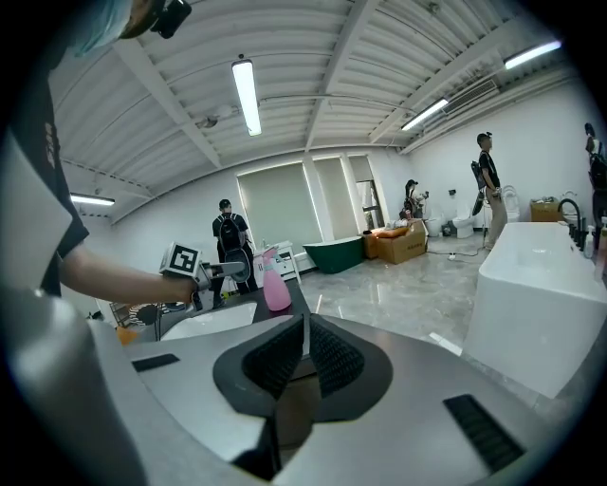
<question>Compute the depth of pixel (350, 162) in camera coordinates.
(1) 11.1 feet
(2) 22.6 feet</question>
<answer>1</answer>
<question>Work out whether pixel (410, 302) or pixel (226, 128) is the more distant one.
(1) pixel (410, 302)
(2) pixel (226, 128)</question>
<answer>2</answer>
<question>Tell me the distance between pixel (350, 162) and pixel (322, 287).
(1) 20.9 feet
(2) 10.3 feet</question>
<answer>2</answer>
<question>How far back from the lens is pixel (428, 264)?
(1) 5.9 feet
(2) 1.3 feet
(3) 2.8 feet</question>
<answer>1</answer>
